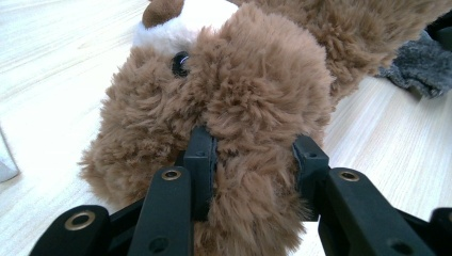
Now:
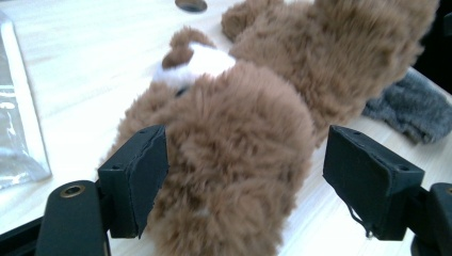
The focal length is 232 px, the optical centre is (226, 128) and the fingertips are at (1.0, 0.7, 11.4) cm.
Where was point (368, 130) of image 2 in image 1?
[371, 90]
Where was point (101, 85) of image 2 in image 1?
[68, 59]
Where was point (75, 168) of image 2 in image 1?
[50, 162]
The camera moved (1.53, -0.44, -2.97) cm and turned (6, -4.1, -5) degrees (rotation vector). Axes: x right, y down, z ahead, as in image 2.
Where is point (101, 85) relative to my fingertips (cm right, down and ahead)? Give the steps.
Match in image 1: (68, 59)
Lens distortion: small, but the shift is too small to rely on once the turn is undone
Depth by eye ~ 24.0 cm
Right of the camera = (x - centre x) * depth / focal length = (101 - 226) * 24.0 / 232 = -12.9 cm
Down from the camera = (y - centre y) * depth / focal length = (85 - 128) * 24.0 / 232 = -4.4 cm
Offset = (right, down, depth) - fingertips = (-12.9, -4.4, 24.0) - (1.0, 0.7, 11.4) = (-13.9, -5.1, 12.6) cm
Between the fingers? no
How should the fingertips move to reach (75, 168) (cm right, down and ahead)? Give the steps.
Match in image 1: (50, 162)
Lens distortion: small
With the camera's turn undone = (50, 162) rotated by (-6, 4.1, 5) degrees = (69, 170)
Shift in x = 69 - 75 = -6 px, too small to triangulate
Depth by eye ~ 19.0 cm
Right of the camera = (x - centre x) * depth / focal length = (75 - 226) * 19.0 / 232 = -12.4 cm
Down from the camera = (y - centre y) * depth / focal length = (168 - 128) * 19.0 / 232 = 3.3 cm
Offset = (right, down, depth) - fingertips = (-12.4, 3.3, 19.0) - (1.0, 0.7, 11.4) = (-13.4, 2.6, 7.6) cm
Between the fingers? no
